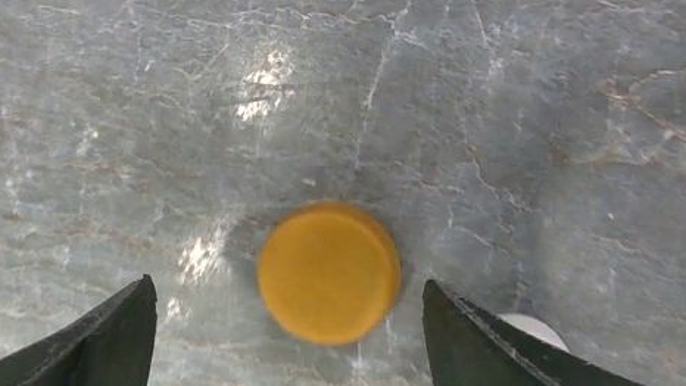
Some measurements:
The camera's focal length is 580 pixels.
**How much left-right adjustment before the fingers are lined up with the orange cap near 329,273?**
right by 1.1 cm

